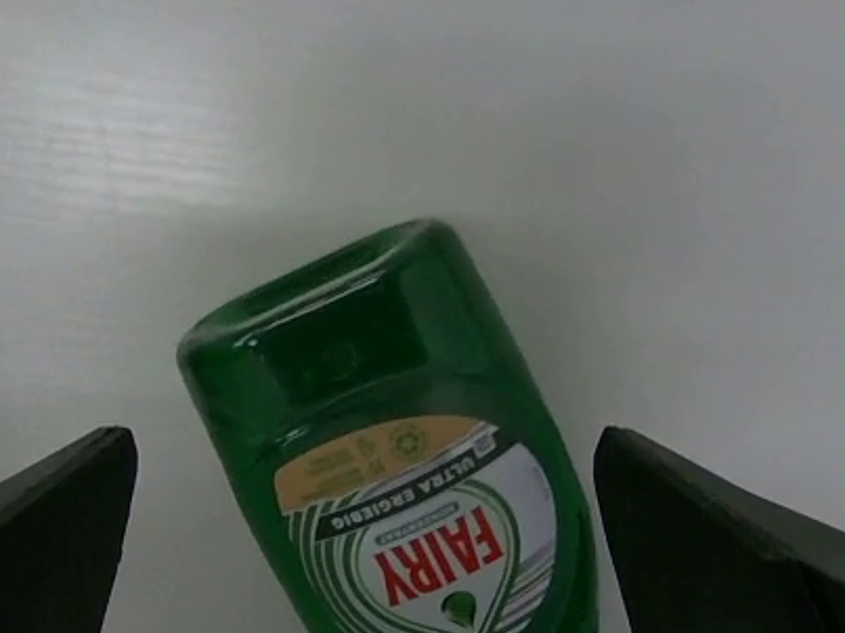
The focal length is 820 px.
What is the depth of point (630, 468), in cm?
12.9
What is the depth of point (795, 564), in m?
0.082
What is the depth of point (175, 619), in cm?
27.4
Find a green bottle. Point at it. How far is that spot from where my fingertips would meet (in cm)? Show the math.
Where the fingertips would meet: at (359, 445), depth: about 14.9 cm
Green bottle: at (386, 439), depth: about 21.4 cm
Forward = object depth - fingertip depth = 21.4 - 14.9 = 6.5 cm
Right of the fingertips: about 0.6 cm
Down from the fingertips: about 0.7 cm
Total distance = sqrt(forward^2 + right^2 + down^2) = sqrt(6.5^2 + 0.6^2 + 0.7^2) = 6.6 cm
